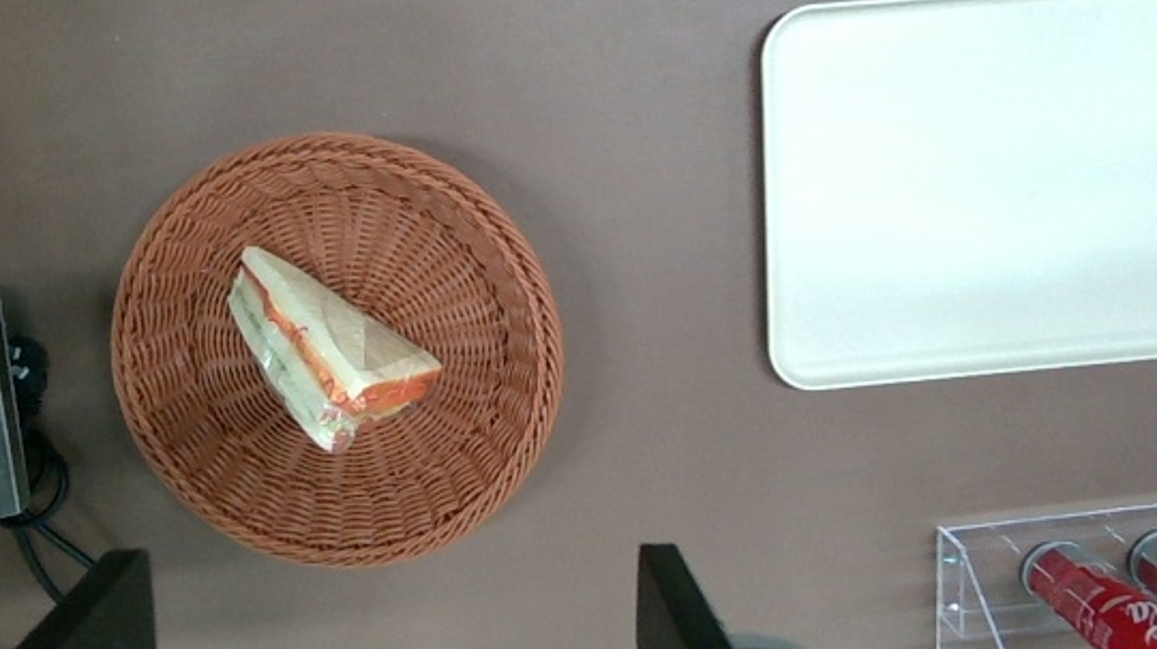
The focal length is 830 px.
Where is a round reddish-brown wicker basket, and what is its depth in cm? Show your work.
Location: (481, 270)
Endpoints: (127, 421), (546, 281)
Size in the image = √((546 − 127)² + (421 − 281)²) = 442 px
Real size ≈ 29.0 cm
Distance = focal length × real size / size in the image = 830 × 29.0 / 442 = 54.5 cm
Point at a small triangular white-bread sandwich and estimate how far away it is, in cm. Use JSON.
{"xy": [328, 348], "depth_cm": 48.2}
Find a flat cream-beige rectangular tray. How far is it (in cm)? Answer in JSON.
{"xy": [980, 185], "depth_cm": 57.5}
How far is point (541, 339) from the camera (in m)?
0.535
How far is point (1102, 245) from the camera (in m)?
0.585
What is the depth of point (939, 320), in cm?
59.4
